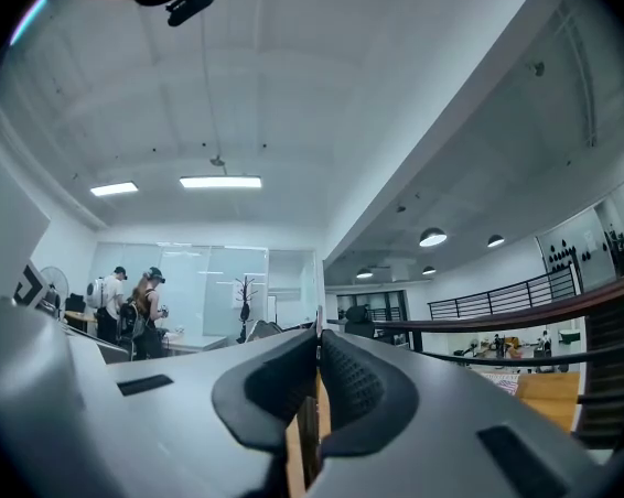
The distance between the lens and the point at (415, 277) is 6.52 m.
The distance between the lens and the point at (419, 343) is 1.04 m.
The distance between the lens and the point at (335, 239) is 3.02 m.
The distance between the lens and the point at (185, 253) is 3.21 m.
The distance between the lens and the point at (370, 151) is 1.82 m.
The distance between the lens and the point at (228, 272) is 3.25 m.
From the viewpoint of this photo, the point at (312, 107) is 2.28 m away.
